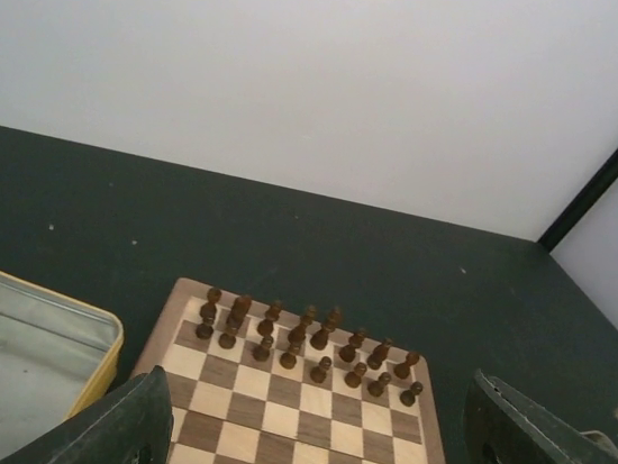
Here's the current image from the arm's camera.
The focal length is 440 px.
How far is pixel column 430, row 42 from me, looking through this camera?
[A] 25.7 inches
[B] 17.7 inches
[A] 25.7 inches
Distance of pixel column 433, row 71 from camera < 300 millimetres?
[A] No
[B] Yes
[A] No
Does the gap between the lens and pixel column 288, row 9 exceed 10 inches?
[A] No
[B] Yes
[B] Yes
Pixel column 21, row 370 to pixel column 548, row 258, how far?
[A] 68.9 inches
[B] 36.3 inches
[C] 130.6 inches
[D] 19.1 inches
[B] 36.3 inches
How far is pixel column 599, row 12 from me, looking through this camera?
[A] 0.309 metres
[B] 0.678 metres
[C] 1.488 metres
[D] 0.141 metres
[B] 0.678 metres
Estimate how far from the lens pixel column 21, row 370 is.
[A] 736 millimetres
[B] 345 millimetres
[B] 345 millimetres
